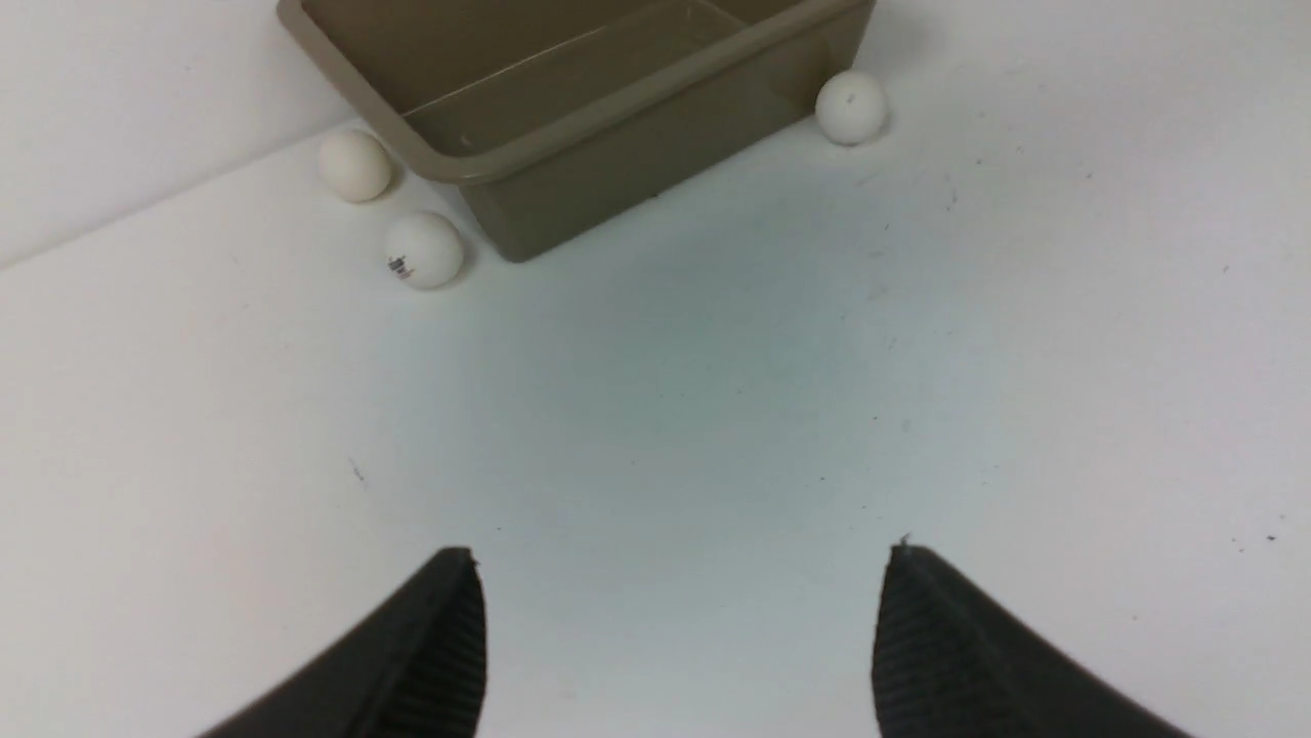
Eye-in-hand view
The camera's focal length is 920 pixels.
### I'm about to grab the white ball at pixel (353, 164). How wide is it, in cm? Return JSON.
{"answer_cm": 3.9}

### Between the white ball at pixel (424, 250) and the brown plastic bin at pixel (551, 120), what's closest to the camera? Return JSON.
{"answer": "white ball"}

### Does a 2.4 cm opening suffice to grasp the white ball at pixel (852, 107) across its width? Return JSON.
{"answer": false}

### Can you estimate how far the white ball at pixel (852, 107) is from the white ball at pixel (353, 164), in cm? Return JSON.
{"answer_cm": 28.0}

